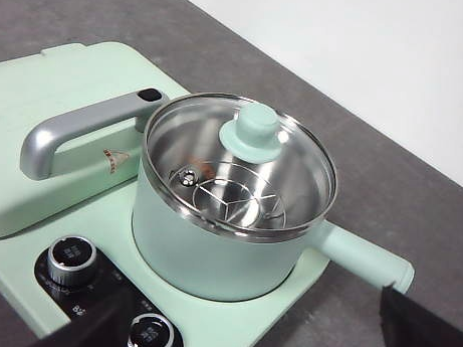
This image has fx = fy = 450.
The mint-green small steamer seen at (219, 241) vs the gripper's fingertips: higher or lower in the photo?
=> higher
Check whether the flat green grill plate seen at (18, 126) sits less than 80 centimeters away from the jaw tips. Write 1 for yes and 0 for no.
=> 1
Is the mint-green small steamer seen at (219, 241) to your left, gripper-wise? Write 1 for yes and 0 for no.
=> 1
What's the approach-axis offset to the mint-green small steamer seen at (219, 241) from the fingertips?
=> 17.5 centimeters
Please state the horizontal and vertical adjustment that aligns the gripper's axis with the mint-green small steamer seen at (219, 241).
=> 2.6 centimeters left / 7.1 centimeters down
